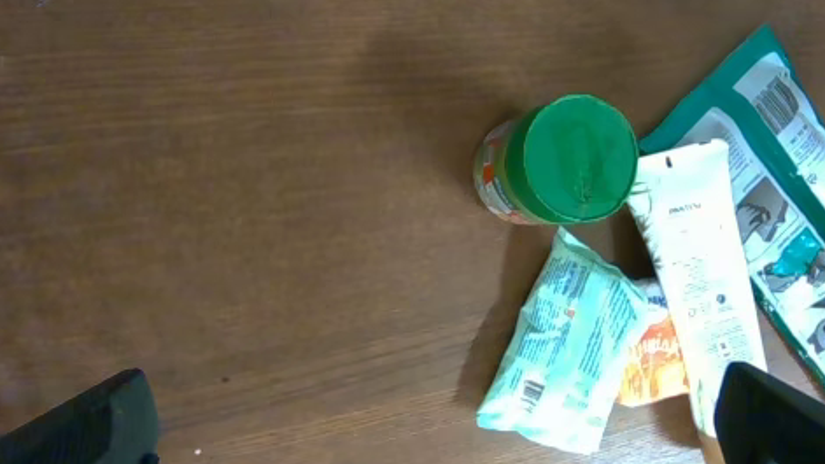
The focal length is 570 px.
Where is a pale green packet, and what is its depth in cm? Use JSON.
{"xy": [556, 386], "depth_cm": 34.0}
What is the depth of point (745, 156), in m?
0.40
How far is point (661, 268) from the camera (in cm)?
36.6
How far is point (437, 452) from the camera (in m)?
0.35
